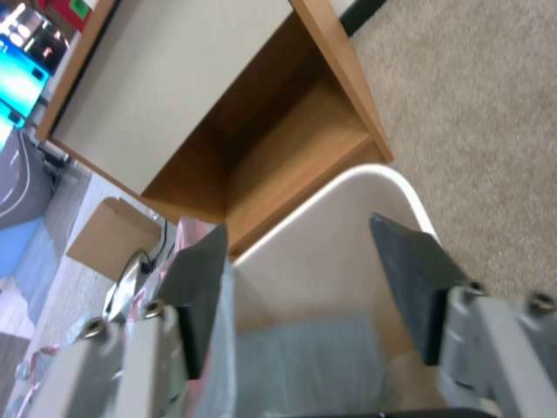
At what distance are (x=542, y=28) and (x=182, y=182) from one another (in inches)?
26.22

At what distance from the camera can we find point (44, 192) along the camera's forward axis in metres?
4.000

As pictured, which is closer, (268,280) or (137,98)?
(268,280)

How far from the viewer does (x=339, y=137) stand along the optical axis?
1.778 feet

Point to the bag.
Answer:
[189,229]

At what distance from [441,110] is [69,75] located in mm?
571

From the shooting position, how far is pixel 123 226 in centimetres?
103.8

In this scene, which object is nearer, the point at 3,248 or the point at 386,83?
the point at 386,83

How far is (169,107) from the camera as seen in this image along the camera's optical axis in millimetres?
439

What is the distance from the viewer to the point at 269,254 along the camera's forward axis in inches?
12.08

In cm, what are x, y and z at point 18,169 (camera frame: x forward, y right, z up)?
(380.9, -355.5, 42.0)

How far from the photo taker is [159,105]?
434 millimetres

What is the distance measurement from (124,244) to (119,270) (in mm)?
130

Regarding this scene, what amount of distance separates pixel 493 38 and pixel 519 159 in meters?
0.196

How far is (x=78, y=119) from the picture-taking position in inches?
16.66

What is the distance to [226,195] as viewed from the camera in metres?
0.735

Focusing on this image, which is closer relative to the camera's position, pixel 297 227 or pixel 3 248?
pixel 297 227

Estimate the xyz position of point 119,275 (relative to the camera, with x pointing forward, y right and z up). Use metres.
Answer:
(1.168, -0.664, -0.204)
